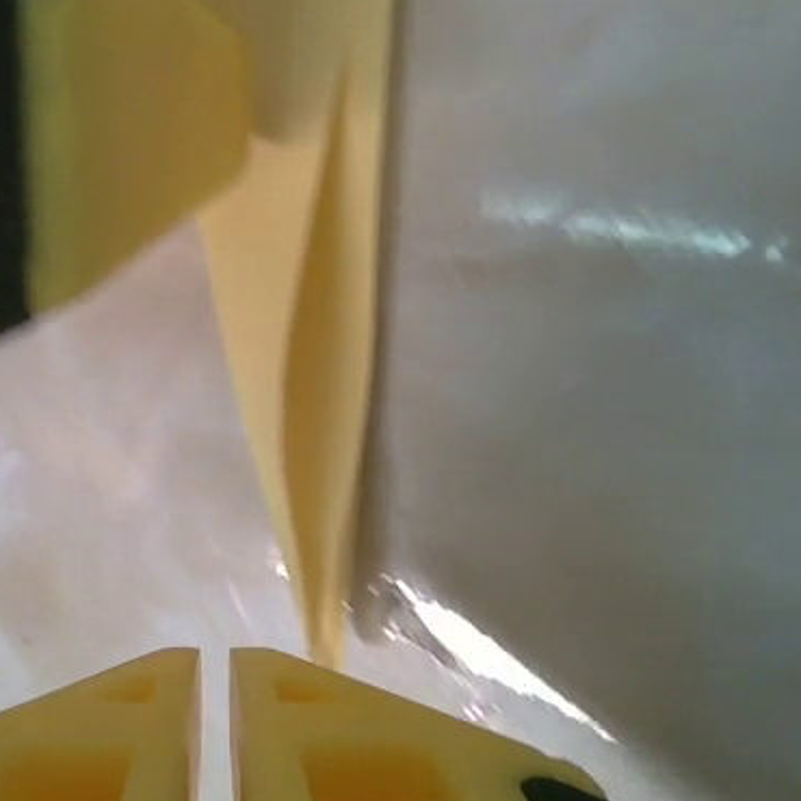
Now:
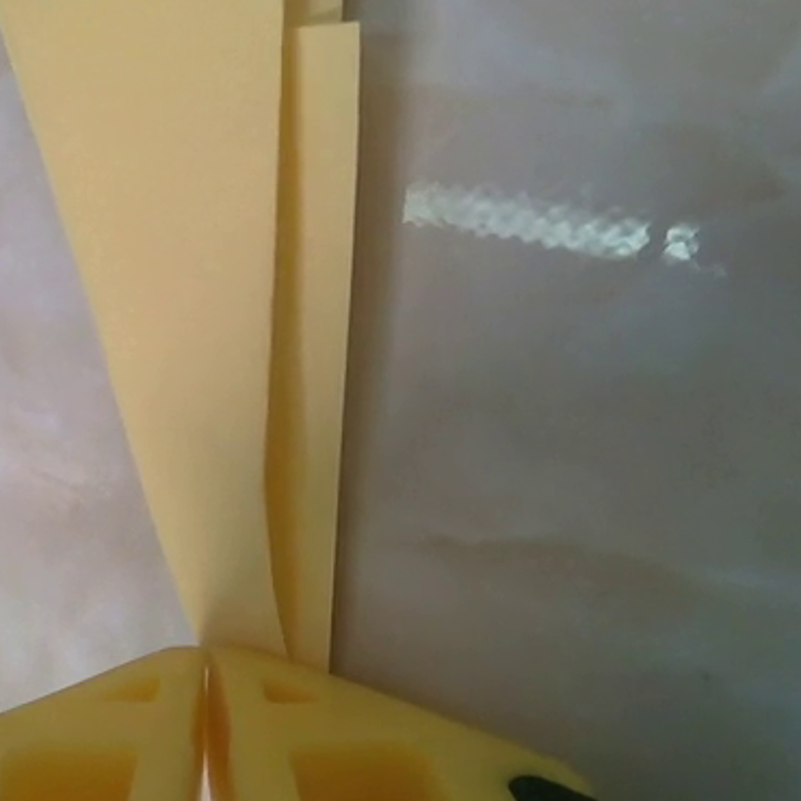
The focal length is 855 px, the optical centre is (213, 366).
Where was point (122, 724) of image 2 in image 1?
on the gripper
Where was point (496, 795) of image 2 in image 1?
on the gripper
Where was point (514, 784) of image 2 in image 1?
on the gripper
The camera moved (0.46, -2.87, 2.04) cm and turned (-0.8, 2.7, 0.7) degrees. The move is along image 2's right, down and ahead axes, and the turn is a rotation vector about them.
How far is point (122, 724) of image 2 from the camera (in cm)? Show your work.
In image 1: it moves with the camera, so can't triangulate
Depth by eye ≈ 7.2 cm
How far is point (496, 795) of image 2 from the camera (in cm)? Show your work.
In image 1: it moves with the camera, so can't triangulate
Depth by eye ≈ 6.1 cm
